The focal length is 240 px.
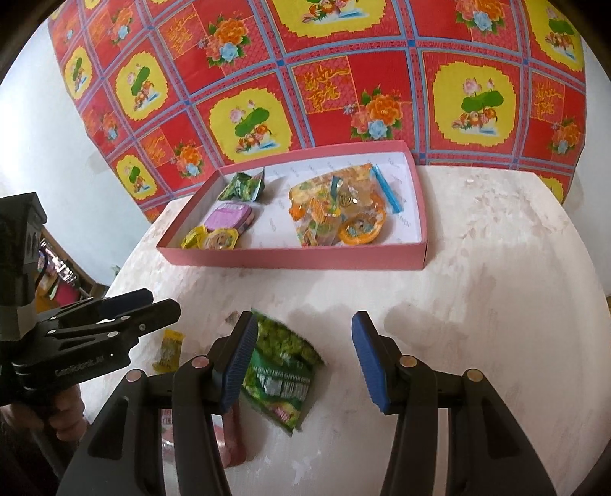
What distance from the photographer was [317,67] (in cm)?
20.0

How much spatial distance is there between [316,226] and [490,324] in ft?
0.512

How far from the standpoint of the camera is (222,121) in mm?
274

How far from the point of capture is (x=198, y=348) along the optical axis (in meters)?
0.174

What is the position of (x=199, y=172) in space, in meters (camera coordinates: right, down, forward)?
(-0.180, -0.142, 0.351)

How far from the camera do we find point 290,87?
0.739 feet

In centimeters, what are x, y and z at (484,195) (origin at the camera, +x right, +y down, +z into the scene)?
(19.1, -6.5, 19.3)

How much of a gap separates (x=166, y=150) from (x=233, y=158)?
0.428 ft

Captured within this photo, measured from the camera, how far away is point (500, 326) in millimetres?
115

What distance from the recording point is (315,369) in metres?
0.139

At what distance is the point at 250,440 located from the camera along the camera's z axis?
11.6cm

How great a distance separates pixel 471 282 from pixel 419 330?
0.058 meters

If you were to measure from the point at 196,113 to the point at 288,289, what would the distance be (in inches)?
11.16

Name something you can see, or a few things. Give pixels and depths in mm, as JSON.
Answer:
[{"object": "pale table", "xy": [497, 267], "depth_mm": 142}, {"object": "green packet", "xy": [283, 366], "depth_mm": 121}]

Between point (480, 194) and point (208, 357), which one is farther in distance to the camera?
point (480, 194)

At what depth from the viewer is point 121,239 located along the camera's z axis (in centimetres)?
62.2

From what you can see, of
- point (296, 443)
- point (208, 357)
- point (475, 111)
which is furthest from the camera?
point (475, 111)

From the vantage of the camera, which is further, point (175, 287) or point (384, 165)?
point (384, 165)
